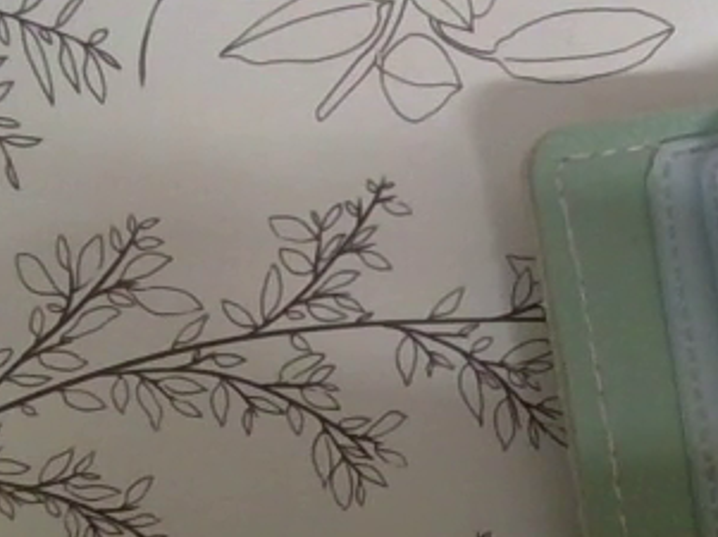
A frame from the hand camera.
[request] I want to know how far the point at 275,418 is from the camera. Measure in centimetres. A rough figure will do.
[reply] 10 cm
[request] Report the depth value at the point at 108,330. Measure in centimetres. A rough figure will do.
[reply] 10 cm
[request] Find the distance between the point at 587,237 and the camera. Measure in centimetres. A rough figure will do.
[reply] 10 cm
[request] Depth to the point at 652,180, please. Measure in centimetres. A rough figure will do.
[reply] 9 cm
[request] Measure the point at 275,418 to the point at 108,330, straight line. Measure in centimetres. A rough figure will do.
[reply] 2 cm
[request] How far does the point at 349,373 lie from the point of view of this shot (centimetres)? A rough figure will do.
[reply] 10 cm
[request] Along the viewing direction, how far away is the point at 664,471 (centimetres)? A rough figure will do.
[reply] 9 cm
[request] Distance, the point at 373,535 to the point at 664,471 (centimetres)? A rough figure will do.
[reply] 3 cm
